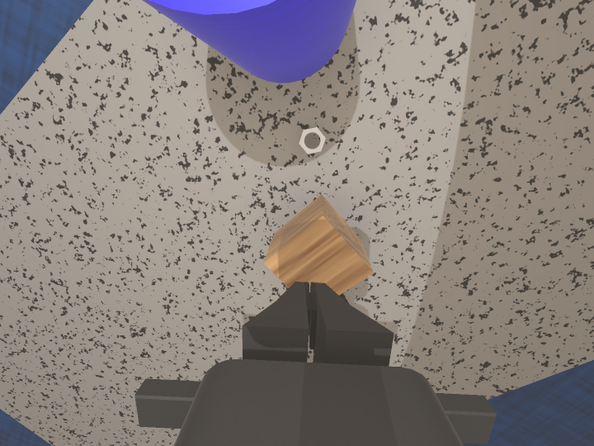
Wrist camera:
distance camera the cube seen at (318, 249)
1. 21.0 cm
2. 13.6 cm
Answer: 2
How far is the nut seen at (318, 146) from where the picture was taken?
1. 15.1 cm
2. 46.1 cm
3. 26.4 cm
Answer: 1
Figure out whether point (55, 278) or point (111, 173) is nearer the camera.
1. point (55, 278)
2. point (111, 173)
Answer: 2
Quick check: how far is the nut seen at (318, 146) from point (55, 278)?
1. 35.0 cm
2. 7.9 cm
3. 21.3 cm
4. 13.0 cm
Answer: 3
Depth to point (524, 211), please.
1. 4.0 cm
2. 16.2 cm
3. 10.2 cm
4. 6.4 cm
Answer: 2
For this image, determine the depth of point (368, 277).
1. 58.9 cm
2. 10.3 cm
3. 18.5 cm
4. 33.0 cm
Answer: 3
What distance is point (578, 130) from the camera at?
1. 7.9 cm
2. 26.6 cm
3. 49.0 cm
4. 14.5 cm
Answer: 4
